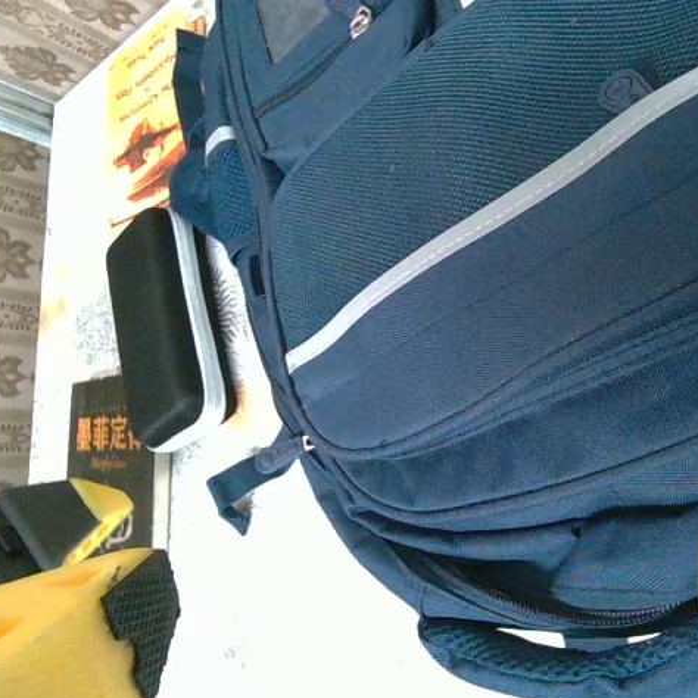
[request] Which side should I shove the blue fabric at pixel <657, 364> from, left or right, so it slides out of the frame across the closer side edge?
[reply] left
[request] Say someone nudges the black pencil case at pixel <173, 357> straight away from the middle of the picture. Would it slide right or left?
[reply] left
[request] Laying a cloth over one half of the frame, right or left, which half leaves the black pencil case at pixel <173, 357> uncovered?
[reply] right
